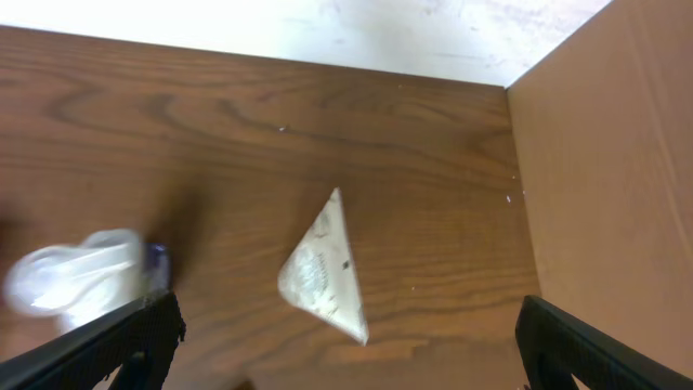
The range from the camera to the surface at (630, 130) is three hundred thirty-six millimetres.
Relative to the camera, the surface at (632, 257) sits at a depth of three hundred thirty millimetres.
In this image, the depth of the surface at (613, 113) is roughly three hundred fifty-three millimetres.
The camera sees the surface at (528, 157) at a depth of four hundred fifty-nine millimetres.
From where the picture was taken, the surface at (480, 222) is about four hundred thirty-four millimetres away.
The surface at (212, 324) and the surface at (613, 113) sit about four hundred fifty-two millimetres from each other.
A straight line from the surface at (669, 115) to the surface at (528, 157) would be one hundred sixty millimetres long.
